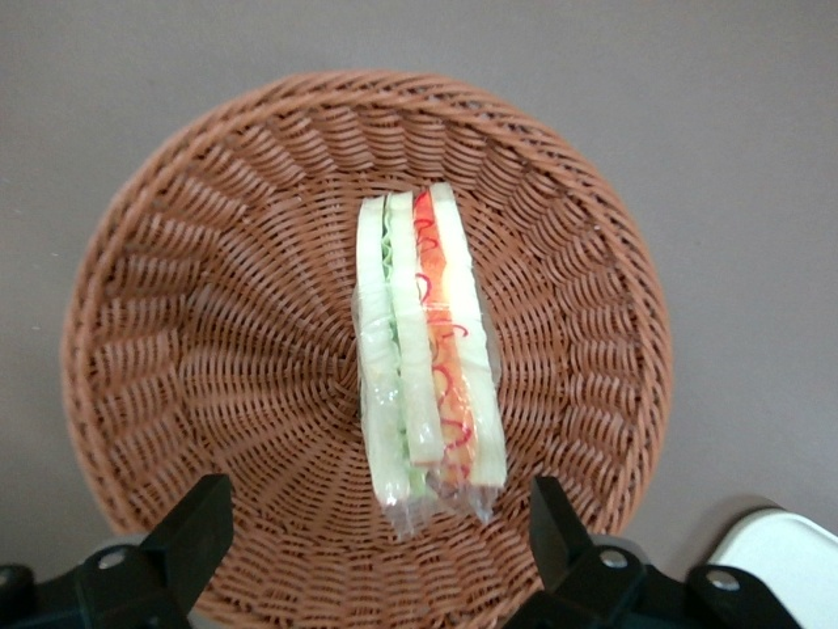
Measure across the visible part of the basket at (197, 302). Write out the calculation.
Actual span ~ 29.1 cm
Edges: (62, 350), (671, 350)
Span in the image = 671 - 62 = 609 px
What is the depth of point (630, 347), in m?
0.252
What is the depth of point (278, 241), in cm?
27.5
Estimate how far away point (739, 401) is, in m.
0.312
